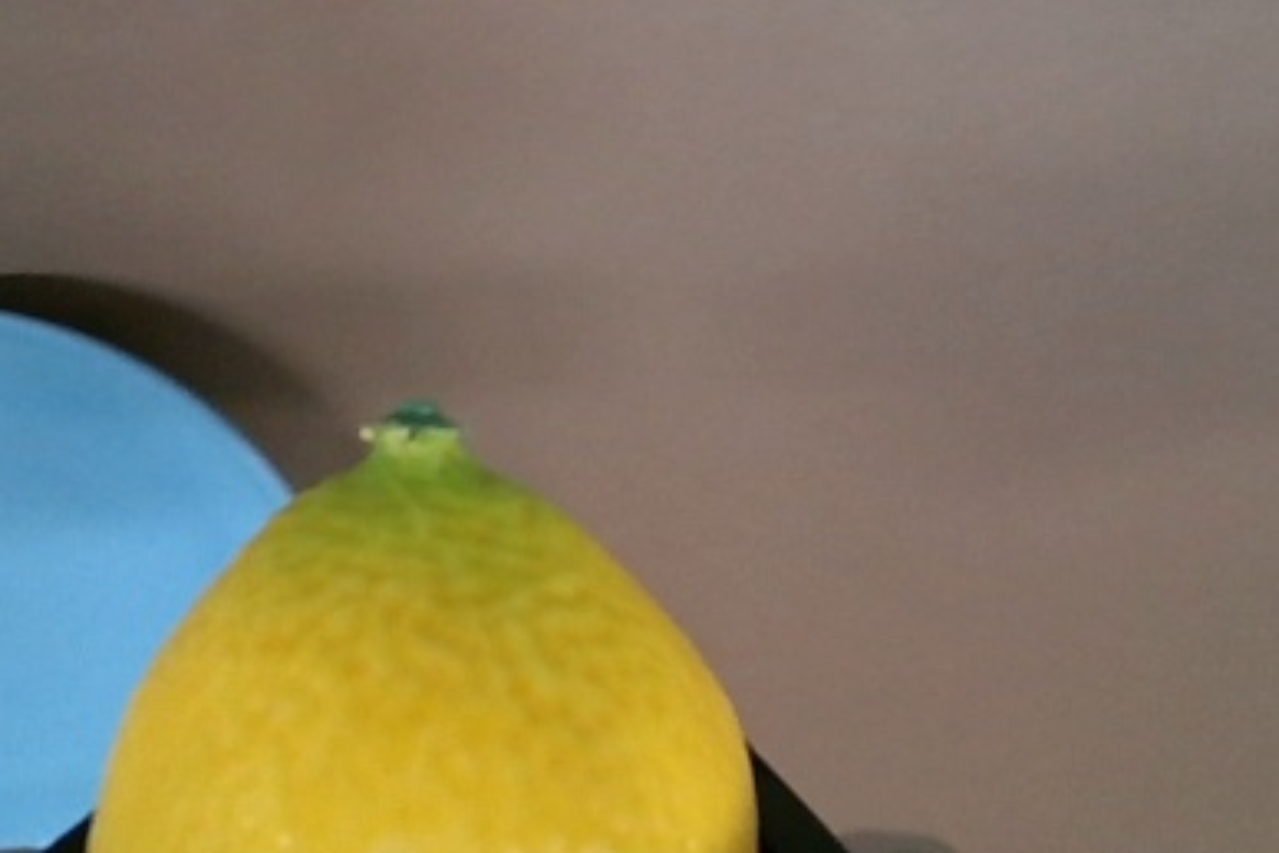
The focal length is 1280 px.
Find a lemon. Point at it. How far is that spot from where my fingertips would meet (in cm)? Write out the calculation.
Where the fingertips would meet: at (467, 739), depth ≈ 16.4 cm
Lemon: at (430, 798), depth ≈ 9.2 cm
Forward = object depth − fingertip depth = 9.2 − 16.4 = -7.2 cm
Right of the fingertips ≈ 0.2 cm
Down from the fingertips ≈ -2.2 cm
Total distance = √(forward² + right² + down²) = √((-7.2)² + 0.2² + (-2.2)²) = 7.5 cm
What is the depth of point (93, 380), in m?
0.309
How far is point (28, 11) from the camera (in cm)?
29.4
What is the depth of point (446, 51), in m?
0.303
